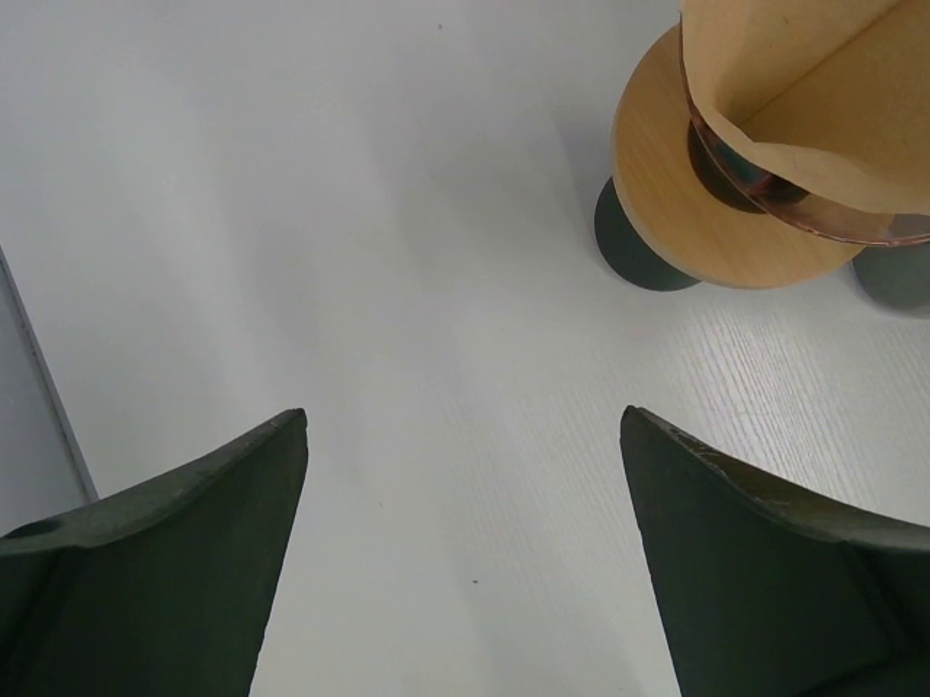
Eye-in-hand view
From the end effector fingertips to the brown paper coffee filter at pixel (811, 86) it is 19 centimeters.
